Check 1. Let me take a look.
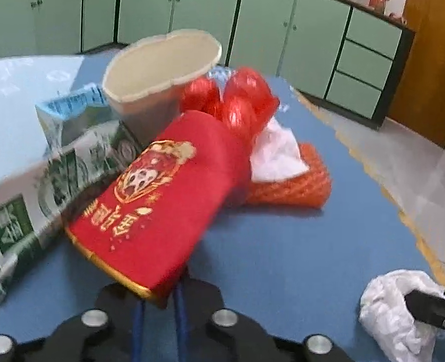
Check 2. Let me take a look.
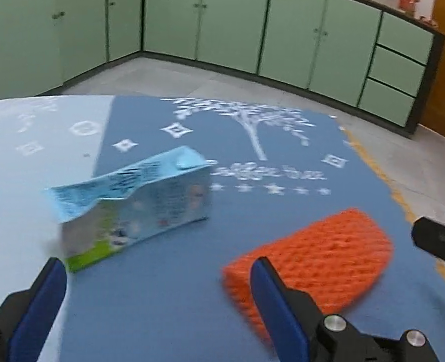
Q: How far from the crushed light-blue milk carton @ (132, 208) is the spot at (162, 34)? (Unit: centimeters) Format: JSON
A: {"answer_cm": 220.3}
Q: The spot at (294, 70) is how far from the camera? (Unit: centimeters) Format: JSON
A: {"answer_cm": 189.8}
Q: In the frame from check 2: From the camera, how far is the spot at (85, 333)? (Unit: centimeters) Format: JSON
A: {"answer_cm": 14.5}
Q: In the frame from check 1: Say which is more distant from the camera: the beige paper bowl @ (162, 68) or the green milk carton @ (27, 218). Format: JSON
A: {"answer": "beige paper bowl"}
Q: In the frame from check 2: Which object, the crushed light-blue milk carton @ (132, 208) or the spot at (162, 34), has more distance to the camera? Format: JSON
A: {"answer": "spot at (162, 34)"}
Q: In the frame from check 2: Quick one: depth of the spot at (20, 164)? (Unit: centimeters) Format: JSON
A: {"answer_cm": 24.5}
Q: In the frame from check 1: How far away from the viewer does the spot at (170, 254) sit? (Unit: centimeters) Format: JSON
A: {"answer_cm": 9.3}
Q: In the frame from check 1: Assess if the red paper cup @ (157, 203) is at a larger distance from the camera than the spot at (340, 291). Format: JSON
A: {"answer": false}
